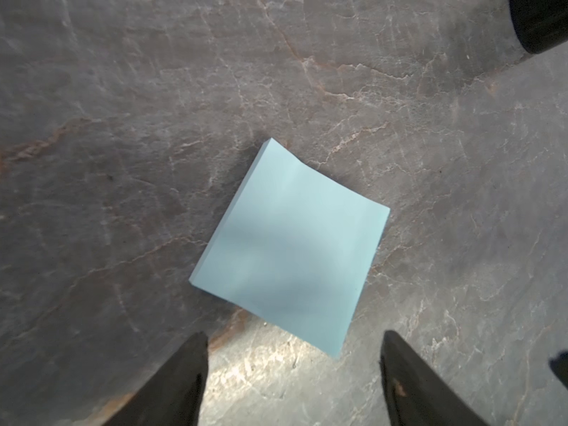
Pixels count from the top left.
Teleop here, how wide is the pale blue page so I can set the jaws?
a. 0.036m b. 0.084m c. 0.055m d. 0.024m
b
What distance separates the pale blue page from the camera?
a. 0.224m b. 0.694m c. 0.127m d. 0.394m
c
